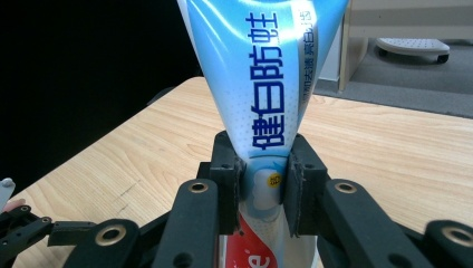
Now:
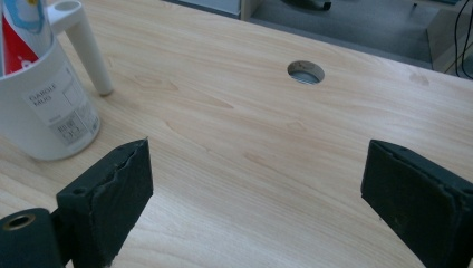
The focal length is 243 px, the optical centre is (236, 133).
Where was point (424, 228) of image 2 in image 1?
on the gripper
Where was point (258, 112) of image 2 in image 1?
out of view
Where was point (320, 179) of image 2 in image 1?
out of view
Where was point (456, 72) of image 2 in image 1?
out of view
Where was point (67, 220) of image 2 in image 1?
on the gripper
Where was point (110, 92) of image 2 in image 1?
hidden
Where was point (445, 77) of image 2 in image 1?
out of view
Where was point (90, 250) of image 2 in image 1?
on the gripper
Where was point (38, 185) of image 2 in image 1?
out of view
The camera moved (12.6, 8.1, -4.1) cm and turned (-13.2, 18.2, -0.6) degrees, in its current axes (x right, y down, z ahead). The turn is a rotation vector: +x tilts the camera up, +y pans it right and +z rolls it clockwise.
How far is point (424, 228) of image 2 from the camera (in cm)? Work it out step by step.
In image 1: it moves with the camera, so can't triangulate
Depth ≈ 6.6 cm
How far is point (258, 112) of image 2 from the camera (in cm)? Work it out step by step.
In image 1: out of view, so can't triangulate
Depth ≈ 27.8 cm
